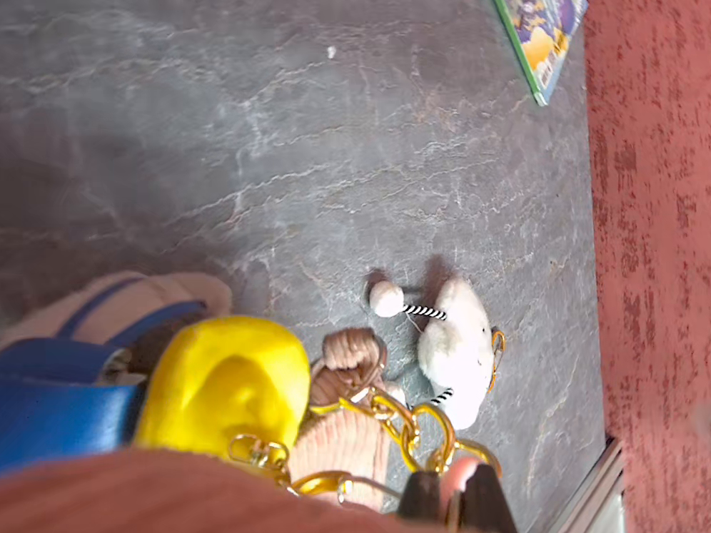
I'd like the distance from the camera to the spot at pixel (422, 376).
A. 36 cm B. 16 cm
A
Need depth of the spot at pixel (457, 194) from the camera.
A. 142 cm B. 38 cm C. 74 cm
B
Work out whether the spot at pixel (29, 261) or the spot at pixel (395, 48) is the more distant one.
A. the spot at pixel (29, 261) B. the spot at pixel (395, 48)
B
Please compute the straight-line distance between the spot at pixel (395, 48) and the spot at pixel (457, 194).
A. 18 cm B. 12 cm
B
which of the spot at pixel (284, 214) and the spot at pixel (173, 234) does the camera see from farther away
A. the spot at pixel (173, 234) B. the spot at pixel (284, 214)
B
